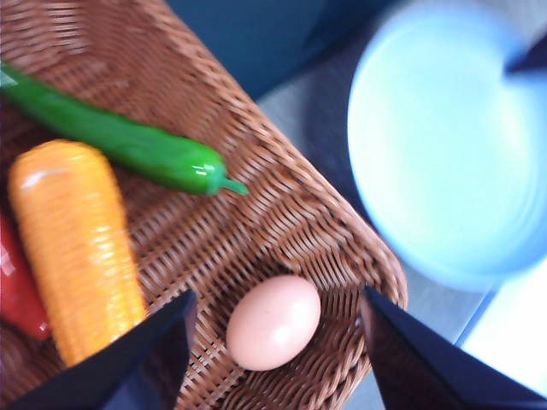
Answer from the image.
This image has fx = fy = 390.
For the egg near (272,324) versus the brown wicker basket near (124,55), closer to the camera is the egg.
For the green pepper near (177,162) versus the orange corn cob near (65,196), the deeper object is the green pepper.
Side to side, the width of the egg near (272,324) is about 5.9 centimeters.
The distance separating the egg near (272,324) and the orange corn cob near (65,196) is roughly 12.2 centimeters.
